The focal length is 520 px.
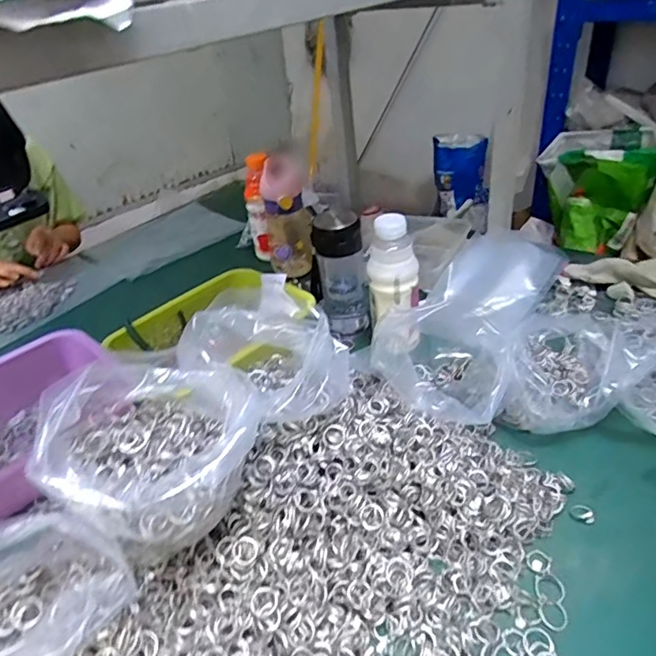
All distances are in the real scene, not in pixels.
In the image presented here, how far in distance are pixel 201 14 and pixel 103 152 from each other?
5.985 ft

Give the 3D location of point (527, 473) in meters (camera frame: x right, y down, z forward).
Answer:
(0.201, 0.146, 0.528)

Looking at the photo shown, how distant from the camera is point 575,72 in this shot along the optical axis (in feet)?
5.753

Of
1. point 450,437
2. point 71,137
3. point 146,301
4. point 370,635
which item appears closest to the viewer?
point 370,635

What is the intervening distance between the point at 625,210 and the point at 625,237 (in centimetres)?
8.4

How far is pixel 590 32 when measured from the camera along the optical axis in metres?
1.837

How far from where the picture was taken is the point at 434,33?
7.352 ft

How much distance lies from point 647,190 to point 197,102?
5.600ft

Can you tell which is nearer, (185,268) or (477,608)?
(477,608)

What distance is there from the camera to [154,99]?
2.028 m

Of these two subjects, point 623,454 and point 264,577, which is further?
point 623,454

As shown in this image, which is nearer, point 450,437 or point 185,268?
point 450,437

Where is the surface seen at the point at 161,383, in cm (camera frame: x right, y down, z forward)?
(-13.6, 4.6, 42.9)

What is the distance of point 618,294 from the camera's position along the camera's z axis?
2.619ft

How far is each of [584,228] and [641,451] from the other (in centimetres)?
129.9

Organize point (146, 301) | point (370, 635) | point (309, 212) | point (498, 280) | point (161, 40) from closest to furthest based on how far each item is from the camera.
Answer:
point (161, 40) < point (370, 635) < point (498, 280) < point (309, 212) < point (146, 301)

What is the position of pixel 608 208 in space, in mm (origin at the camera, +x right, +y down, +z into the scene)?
(852, -363, 1590)

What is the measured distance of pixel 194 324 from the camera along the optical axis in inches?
20.32

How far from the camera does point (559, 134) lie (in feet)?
5.963

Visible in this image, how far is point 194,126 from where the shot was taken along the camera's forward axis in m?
2.228

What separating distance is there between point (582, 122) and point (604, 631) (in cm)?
180.3

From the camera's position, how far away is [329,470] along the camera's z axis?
508mm

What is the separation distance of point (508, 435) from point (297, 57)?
7.732 feet
